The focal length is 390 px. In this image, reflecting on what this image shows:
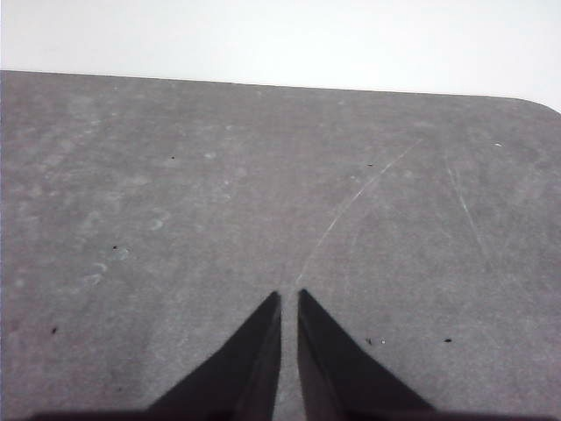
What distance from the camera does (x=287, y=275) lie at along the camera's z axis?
0.302 metres

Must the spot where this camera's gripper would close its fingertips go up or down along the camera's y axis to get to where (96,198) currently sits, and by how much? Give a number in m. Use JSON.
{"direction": "up", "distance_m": 0.040}

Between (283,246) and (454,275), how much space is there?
139 mm

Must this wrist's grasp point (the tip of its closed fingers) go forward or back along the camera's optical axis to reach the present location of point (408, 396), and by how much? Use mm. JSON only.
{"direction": "back", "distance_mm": 53}

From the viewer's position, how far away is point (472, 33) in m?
0.648

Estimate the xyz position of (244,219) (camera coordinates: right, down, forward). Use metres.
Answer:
(-0.039, 0.009, 0.358)

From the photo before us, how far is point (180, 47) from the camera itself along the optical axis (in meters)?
0.653

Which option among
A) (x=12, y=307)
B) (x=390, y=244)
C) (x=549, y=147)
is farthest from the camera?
(x=549, y=147)

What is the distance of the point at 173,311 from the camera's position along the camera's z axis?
0.868 feet

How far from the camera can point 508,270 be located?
32.8 cm

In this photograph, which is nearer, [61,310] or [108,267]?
[61,310]

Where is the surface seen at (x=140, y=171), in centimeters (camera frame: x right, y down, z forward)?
(-15.4, -4.0, 41.5)

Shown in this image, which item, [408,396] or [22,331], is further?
[22,331]

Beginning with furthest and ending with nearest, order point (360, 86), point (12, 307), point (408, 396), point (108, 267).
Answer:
1. point (360, 86)
2. point (108, 267)
3. point (12, 307)
4. point (408, 396)

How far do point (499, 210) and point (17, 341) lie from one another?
0.420 m

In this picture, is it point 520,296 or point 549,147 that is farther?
point 549,147

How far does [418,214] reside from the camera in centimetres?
38.9

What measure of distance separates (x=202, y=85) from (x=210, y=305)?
491mm

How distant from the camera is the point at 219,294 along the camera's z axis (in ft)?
0.921

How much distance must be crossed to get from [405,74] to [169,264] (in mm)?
555

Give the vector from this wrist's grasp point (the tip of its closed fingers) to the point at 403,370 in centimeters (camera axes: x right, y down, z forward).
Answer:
(7.0, 6.8, 11.8)

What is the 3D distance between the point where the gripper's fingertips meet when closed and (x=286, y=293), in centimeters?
16.7

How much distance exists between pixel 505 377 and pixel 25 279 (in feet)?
1.059

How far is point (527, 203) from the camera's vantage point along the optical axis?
16.59 inches

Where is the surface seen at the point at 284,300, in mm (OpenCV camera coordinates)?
(-2, 65, 281)

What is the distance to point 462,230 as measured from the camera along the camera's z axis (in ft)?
1.218
